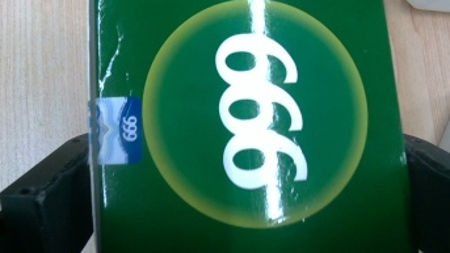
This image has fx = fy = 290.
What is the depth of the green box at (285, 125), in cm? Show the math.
Physical size ≈ 7.4 cm
Edges: (92, 125), (399, 125)
Apparent size = 399 - 92 = 307 px
Depth = focal length * physical size / apparent size = 290 * 7.4 / 307 = 7.0 cm
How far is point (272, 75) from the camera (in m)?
0.07
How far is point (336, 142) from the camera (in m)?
0.07
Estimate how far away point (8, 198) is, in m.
0.06
